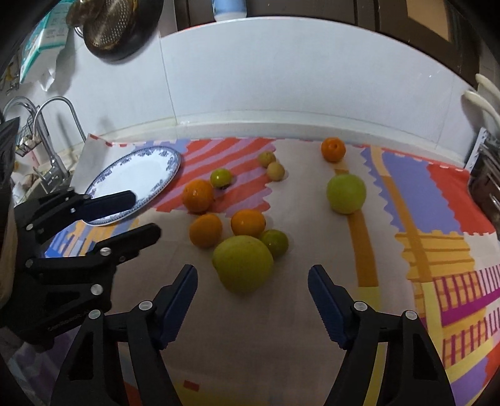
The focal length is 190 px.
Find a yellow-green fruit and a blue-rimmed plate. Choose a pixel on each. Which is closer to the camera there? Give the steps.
Yellow-green fruit: at (242, 261), depth ≈ 14.1 cm
Blue-rimmed plate: at (144, 172), depth ≈ 31.2 cm
Comparison: 14.1 < 31.2
Closer: yellow-green fruit
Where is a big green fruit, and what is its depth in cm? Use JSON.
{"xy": [346, 190], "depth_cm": 19.6}
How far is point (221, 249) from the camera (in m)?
0.151
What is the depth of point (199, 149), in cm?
34.8
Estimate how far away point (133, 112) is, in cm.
34.3
